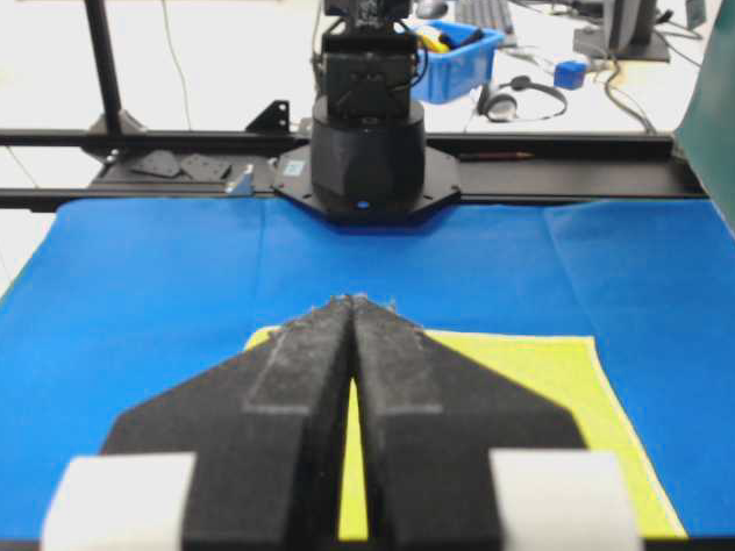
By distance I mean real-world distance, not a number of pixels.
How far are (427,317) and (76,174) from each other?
0.52m

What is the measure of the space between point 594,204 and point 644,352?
11.40 inches

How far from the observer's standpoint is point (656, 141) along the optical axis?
1.00 meters

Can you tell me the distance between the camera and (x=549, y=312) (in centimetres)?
67.7

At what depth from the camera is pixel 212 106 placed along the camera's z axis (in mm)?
1154

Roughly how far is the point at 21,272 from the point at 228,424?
0.71 metres

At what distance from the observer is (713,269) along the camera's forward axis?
750mm

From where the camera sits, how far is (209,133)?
3.312 ft

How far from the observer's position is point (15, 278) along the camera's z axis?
0.71 meters

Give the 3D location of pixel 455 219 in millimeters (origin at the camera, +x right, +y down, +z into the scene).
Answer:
(96, -62, 832)

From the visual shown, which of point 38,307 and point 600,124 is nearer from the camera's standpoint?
point 38,307

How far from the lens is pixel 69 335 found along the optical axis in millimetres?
633

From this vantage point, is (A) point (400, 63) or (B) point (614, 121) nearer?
(A) point (400, 63)

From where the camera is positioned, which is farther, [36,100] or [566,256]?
[36,100]

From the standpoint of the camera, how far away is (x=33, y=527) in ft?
1.51

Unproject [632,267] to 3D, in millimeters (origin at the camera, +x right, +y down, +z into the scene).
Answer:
(262, -7, 749)

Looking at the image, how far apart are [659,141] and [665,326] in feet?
1.38
